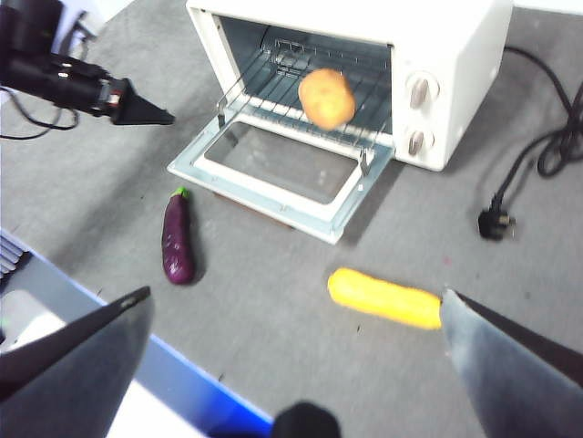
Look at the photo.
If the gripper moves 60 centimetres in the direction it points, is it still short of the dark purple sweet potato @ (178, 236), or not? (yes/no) No
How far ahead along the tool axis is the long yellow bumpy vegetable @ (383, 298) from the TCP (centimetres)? 26.1 centimetres
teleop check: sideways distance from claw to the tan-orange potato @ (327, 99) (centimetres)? 3.5 centimetres right
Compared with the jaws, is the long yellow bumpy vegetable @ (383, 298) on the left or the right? Right
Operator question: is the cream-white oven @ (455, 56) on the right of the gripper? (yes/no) Yes
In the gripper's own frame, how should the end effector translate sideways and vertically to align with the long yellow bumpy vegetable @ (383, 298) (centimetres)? 9.1 centimetres right; 16.6 centimetres down
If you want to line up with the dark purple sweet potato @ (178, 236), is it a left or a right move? Left
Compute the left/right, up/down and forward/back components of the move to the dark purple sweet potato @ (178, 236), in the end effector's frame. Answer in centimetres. 15.7 centimetres left; 14.5 centimetres down; 37.7 centimetres forward
